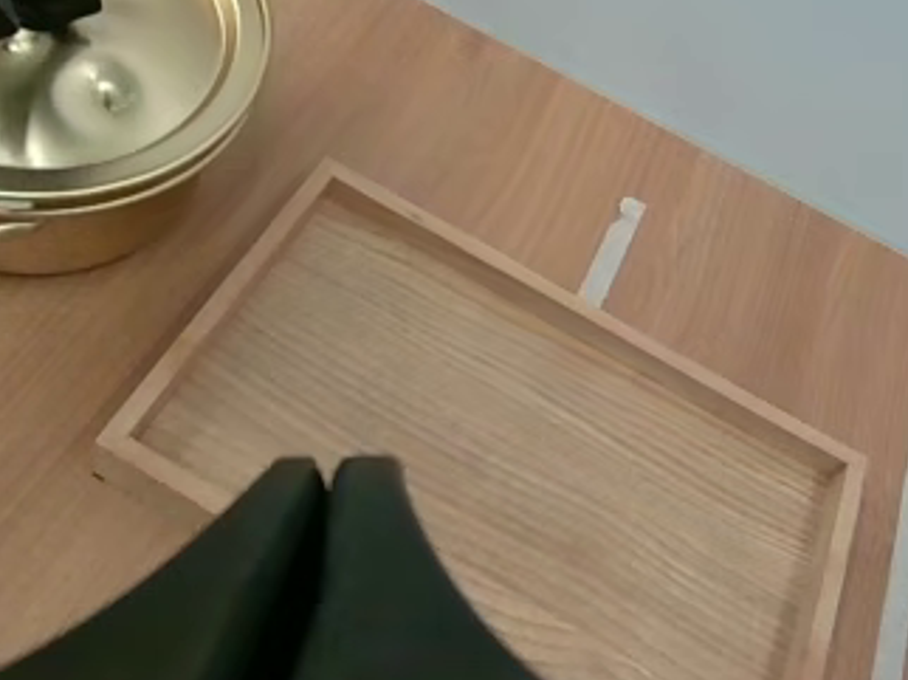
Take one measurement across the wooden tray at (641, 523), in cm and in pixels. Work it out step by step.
True size ≈ 26.0 cm
Edges: (205, 303), (822, 667)
Apparent size = sqrt((822 - 205)^2 + (667 - 303)^2) = 716 px
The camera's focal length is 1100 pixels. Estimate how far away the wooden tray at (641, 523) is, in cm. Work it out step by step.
Distance from the camera = focal length * true size / apparent size = 1100 * 26.0 / 716 = 39.9 cm
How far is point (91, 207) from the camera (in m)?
0.369
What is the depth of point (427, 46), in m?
0.565
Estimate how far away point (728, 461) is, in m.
0.448
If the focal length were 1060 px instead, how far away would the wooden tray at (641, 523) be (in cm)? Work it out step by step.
Distance from the camera = focal length * true size / apparent size = 1060 * 26.0 / 716 = 38.5 cm
